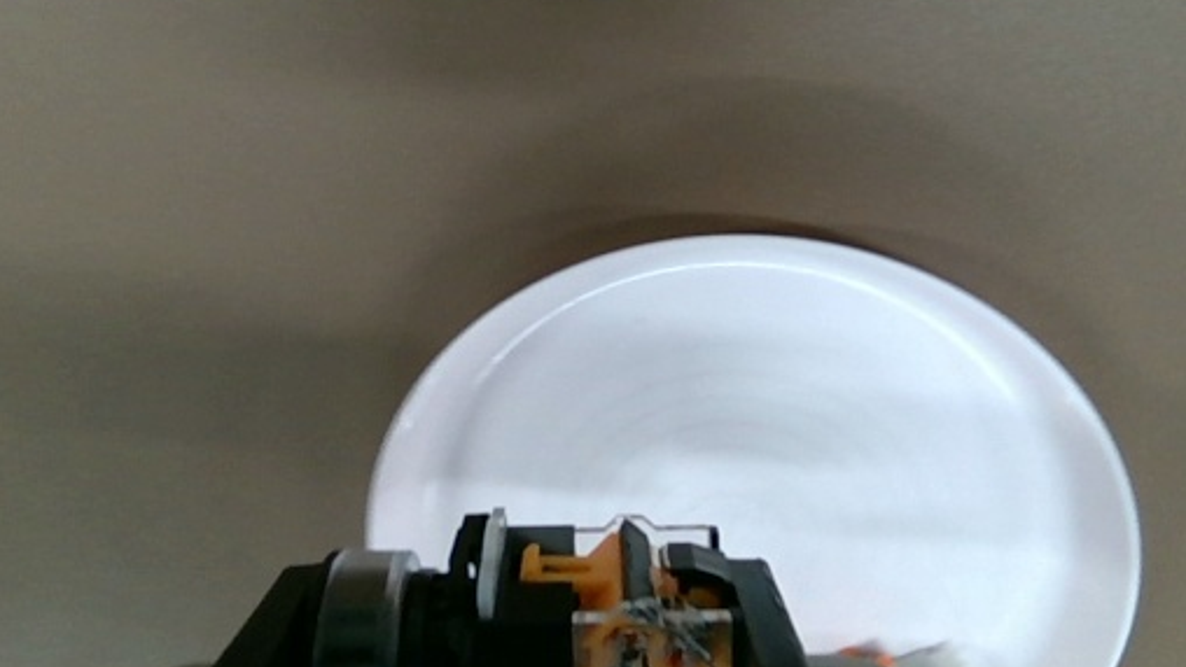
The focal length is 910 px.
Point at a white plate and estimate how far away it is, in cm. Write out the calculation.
Pixel: (808, 397)
Edges: (450, 346), (1137, 560)
Size in the image = sqrt((1137 - 450)^2 + (560 - 346)^2) = 720 px
Physical size ≈ 16.7 cm
Depth = focal length * physical size / size in the image = 910 * 16.7 / 720 = 21.1 cm
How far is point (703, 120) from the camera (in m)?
0.20
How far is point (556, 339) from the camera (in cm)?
21.5
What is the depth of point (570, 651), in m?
0.13
